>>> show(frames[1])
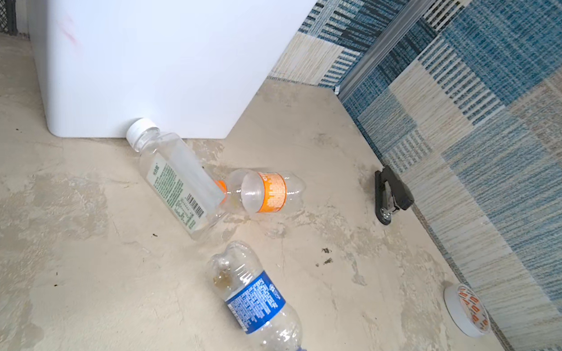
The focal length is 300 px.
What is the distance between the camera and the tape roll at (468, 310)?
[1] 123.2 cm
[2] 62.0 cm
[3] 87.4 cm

2

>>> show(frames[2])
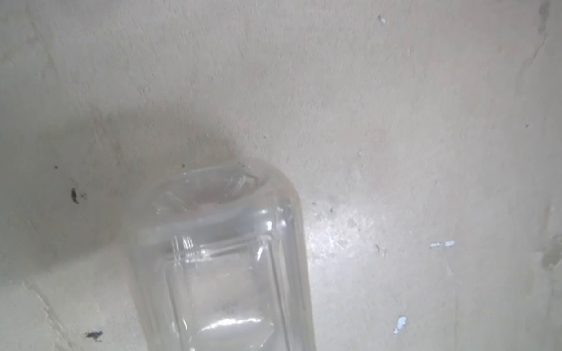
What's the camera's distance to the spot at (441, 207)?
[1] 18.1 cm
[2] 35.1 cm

1

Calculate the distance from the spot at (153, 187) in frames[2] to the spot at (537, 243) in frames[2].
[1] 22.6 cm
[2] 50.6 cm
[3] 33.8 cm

1

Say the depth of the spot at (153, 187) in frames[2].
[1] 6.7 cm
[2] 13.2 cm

2

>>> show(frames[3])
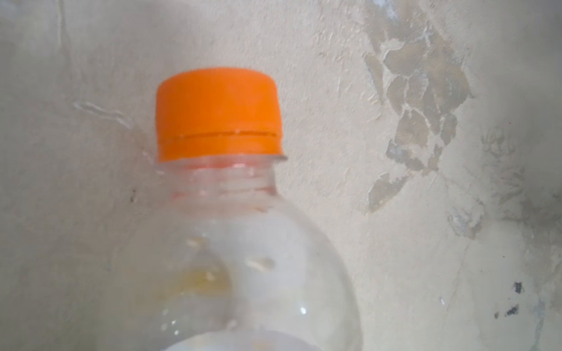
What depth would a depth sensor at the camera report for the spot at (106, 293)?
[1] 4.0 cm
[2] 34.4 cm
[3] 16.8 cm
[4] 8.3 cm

4

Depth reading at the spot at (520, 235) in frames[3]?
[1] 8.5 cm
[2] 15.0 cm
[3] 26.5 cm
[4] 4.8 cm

3

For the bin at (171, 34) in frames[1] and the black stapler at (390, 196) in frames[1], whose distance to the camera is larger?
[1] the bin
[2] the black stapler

2

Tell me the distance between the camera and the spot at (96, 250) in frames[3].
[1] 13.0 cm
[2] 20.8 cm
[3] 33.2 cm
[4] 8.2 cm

4

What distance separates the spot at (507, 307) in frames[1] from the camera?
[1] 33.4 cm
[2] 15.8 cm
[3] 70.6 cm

3

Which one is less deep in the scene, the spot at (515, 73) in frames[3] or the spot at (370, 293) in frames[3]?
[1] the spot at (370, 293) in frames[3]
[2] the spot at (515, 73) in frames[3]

1

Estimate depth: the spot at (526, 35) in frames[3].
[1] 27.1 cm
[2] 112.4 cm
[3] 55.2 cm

1

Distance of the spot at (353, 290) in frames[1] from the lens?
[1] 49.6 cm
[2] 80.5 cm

1

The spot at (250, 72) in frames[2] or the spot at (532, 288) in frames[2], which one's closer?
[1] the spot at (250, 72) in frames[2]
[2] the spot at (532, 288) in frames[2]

1

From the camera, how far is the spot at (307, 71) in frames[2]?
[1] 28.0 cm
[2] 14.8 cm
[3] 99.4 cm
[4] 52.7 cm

2

